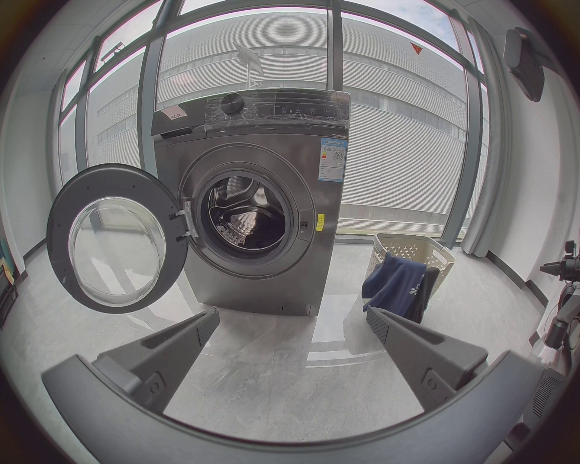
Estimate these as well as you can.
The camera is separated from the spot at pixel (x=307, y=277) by 55.1 cm.
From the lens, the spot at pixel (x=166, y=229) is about 40.2 cm away.
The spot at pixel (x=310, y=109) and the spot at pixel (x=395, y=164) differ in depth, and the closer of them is the spot at pixel (x=310, y=109).
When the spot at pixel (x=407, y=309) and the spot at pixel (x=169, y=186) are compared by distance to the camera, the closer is the spot at pixel (x=169, y=186).
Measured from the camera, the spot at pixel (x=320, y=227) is 46.0 cm away.
